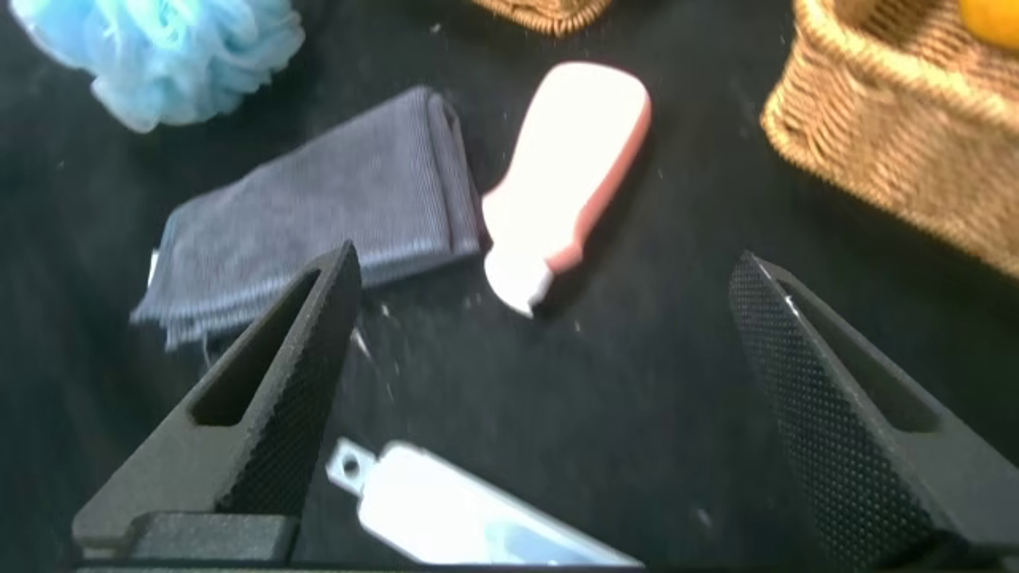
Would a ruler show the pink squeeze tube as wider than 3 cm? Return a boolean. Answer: True
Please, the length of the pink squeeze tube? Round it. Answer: 12 cm.
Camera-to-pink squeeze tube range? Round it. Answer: 23 cm.
